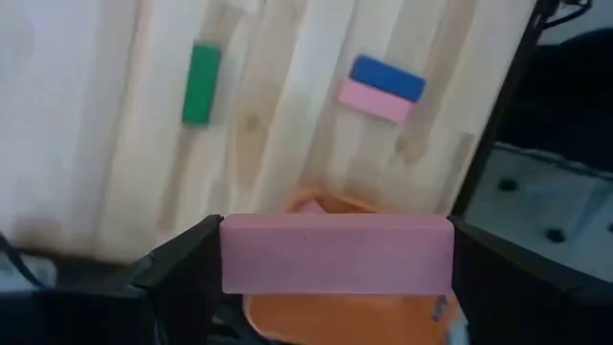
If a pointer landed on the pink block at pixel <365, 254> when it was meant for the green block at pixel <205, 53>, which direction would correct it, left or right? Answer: Left
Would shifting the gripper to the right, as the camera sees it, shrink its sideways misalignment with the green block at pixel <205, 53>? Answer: No
